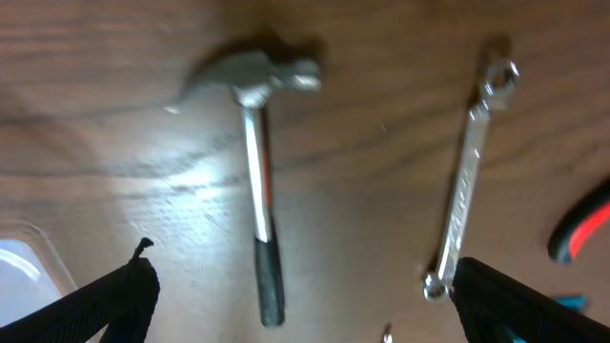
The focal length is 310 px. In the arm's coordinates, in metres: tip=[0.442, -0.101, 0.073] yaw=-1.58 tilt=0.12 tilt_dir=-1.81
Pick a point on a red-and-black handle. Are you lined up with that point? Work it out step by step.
Red-and-black handle: at (587, 215)
Spot straight below the gripper: (285, 166)
Gap right in the picture ≈ 0.188 m
Gap up in the picture ≈ -0.035 m
Picture right, in the arm's axes = (cos(yaw), sin(yaw)) = (cos(-1.58), sin(-1.58)) = (-0.009, -1.000)
Picture up, in the arm's axes = (-sin(yaw), cos(yaw)) = (1.000, -0.009)
Move = gap right × picture right + gap up × picture up = 0.188 × (-0.009, -1.000) + (-0.035) × (1.000, -0.009) = (-0.037, -0.188) m
New position = tip + move = (0.442, -0.101) + (-0.037, -0.188) = (0.405, -0.289) m
Distance to move = √((-0.037)² + (-0.188)²) = 0.192 m
Lined up (within 0.02 m)? 0.192 ≥ 0.02, so no
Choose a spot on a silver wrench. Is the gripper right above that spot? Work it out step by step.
Silver wrench: at (497, 94)
Spot straight below the gripper: (285, 166)
Gap right in the picture ≈ 0.105 m
Gap up in the picture ≈ 0.041 m
Picture right, in the arm's axes = (cos(yaw), sin(yaw)) = (cos(-1.58), sin(-1.58)) = (-0.009, -1.000)
Picture up, in the arm's axes = (-sin(yaw), cos(yaw)) = (1.000, -0.009)
Move = gap right × picture right + gap up × picture up = 0.105 × (-0.009, -1.000) + 0.041 × (1.000, -0.009) = (0.040, -0.105) m
New position = tip + move = (0.442, -0.101) + (0.040, -0.105) = (0.482, -0.206) m
Distance to move = √(0.040² + (-0.105)²) = 0.112 m
Lined up (within 0.02 m)? 0.112 ≥ 0.02, so no
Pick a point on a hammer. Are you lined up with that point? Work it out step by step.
Hammer: at (246, 70)
Spot straight below the gripper: (285, 166)
Gap right in the picture ≈ -0.016 m
Gap up in the picture ≈ 0.053 m
Picture right, in the arm's axes = (cos(yaw), sin(yaw)) = (cos(-1.58), sin(-1.58)) = (-0.009, -1.000)
Picture up, in the arm's axes = (-sin(yaw), cos(yaw)) = (1.000, -0.009)
Move = gap right × picture right + gap up × picture up = -0.016 × (-0.009, -1.000) + 0.053 × (1.000, -0.009) = (0.053, 0.016) m
New position = tip + move = (0.442, -0.101) + (0.053, 0.016) = (0.495, -0.085) m
Distance to move = √(0.053² + 0.016²) = 0.055 m
Lined up (within 0.02 m)? 0.055 ≥ 0.02, so no
